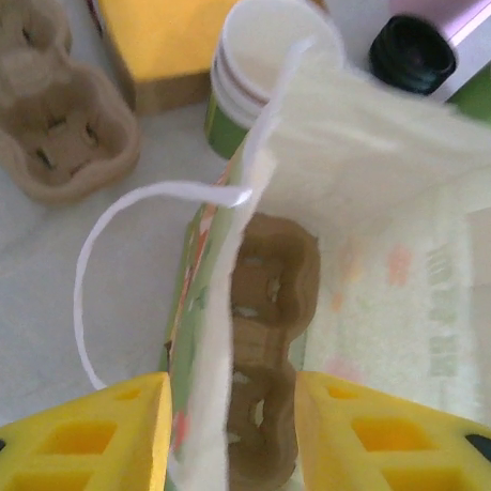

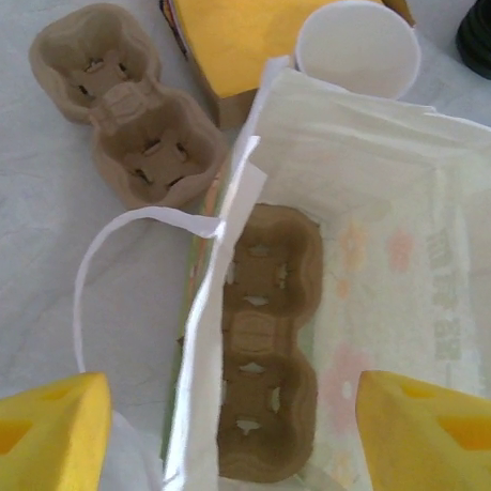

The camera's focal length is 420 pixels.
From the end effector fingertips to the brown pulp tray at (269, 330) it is 26.3 centimetres.
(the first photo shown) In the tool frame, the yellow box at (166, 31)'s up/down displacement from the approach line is 7.3 centimetres up.
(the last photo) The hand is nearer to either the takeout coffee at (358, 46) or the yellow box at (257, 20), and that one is the takeout coffee.
